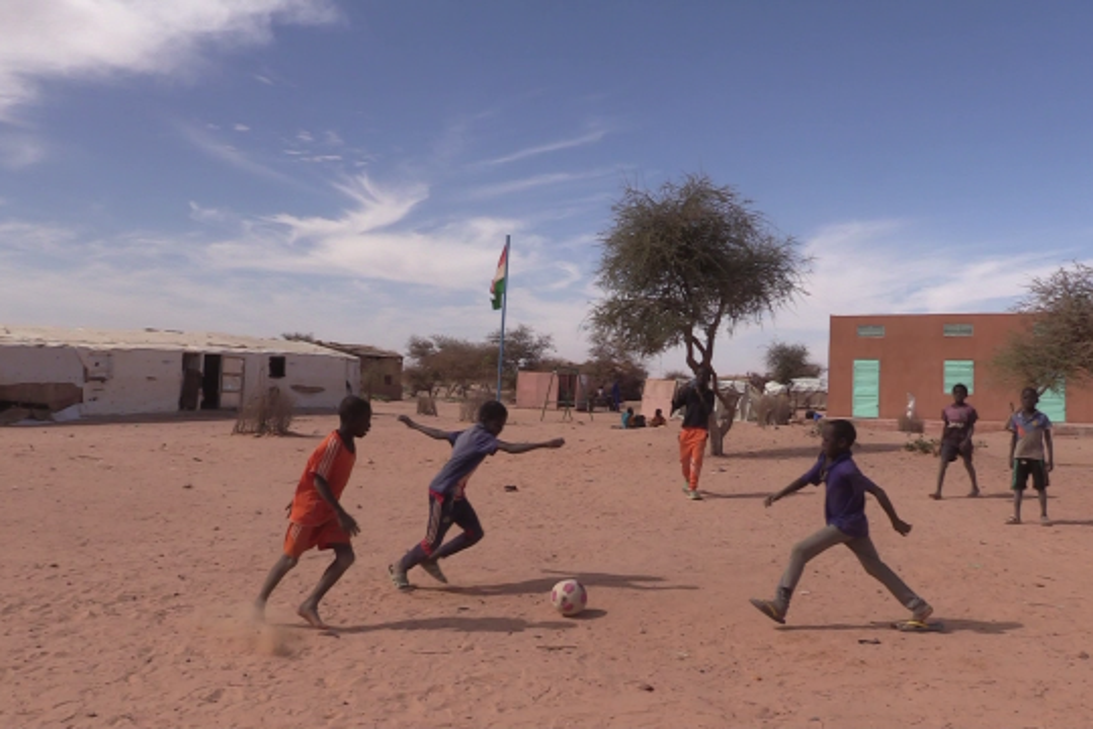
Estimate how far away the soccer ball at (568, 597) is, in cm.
605.5
